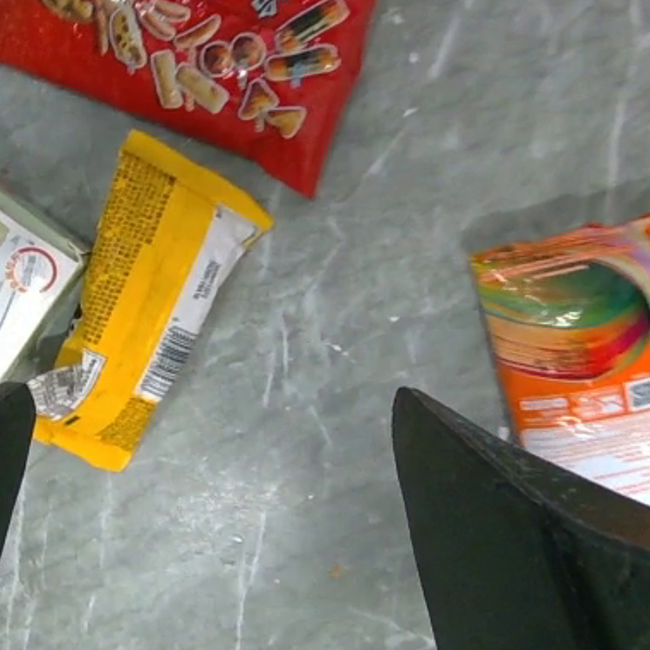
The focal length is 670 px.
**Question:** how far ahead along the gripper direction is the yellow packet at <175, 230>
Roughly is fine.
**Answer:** about 11 centimeters

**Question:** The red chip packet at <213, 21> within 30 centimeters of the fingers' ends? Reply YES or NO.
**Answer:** YES

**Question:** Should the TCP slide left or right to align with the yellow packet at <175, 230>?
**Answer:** left

